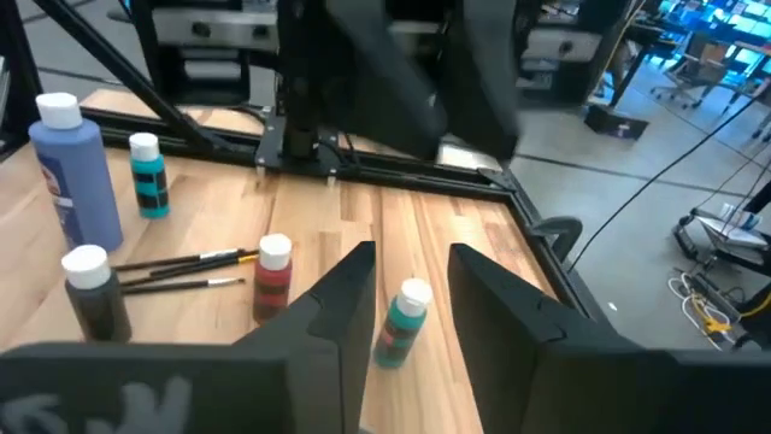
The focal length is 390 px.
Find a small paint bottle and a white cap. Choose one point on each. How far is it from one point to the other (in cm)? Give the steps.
Small paint bottle: at (407, 309), depth ≈ 33.6 cm
White cap: at (57, 106), depth ≈ 32.2 cm
Difference across the image ≈ 34.0 cm
Depth difference = 33.6 − 32.2 = 1.4 cm
Total distance = √(difference across the image² + depth difference²) = √(34.0² + 1.4²) = 34.0 cm
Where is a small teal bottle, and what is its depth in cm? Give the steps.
Pixel: (148, 168)
Edge pixels: (144, 133), (154, 217)
Apparent span = √((154 − 144)² + (217 − 133)²) = 85 px
Physical span ≈ 10.0 cm
Distance = focal length × physical span / apparent span = 390 × 10.0 / 85 = 45.9 cm
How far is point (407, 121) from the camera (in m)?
0.092
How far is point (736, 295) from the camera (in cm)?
207.3
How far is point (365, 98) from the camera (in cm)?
10.6
